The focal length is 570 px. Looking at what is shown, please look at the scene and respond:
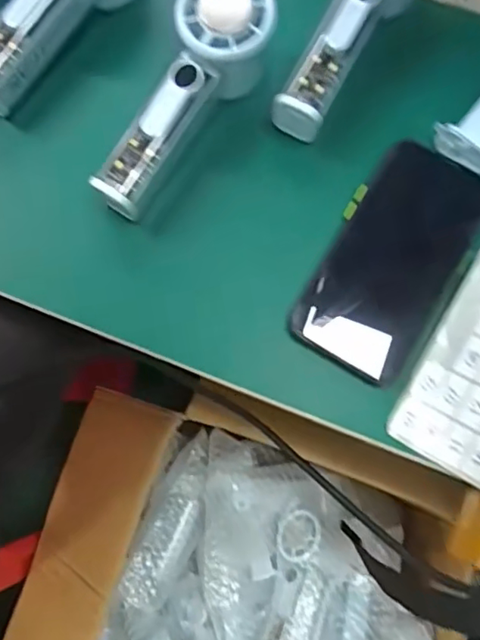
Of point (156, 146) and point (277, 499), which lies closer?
point (156, 146)

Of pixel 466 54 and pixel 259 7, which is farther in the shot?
pixel 466 54

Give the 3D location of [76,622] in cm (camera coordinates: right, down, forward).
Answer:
(-19.3, 34.9, 64.7)

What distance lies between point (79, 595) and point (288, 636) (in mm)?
244

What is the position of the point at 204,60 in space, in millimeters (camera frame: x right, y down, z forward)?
(-23, -152, 328)

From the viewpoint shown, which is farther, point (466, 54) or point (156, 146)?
point (466, 54)

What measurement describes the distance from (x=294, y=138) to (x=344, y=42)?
6.2cm

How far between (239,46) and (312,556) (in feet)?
1.672

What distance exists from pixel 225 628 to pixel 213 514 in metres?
0.123

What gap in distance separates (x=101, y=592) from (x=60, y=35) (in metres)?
0.571

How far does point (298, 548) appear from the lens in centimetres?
62.6

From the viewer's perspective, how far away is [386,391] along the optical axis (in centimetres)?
35.3

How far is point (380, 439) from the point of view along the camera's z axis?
0.353m

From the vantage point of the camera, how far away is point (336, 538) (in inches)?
26.34

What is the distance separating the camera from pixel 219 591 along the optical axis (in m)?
0.612

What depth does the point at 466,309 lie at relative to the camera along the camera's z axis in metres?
0.353

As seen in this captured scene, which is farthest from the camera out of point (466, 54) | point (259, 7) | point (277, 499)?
point (277, 499)

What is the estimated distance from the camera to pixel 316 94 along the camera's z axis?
0.345m

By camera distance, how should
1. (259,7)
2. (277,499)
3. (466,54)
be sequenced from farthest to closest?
(277,499) > (466,54) > (259,7)

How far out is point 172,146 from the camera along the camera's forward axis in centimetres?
33.4

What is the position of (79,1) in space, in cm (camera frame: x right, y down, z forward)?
(-10.4, -20.4, 35.0)

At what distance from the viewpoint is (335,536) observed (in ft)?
2.190

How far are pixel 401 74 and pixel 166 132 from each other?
0.175 meters
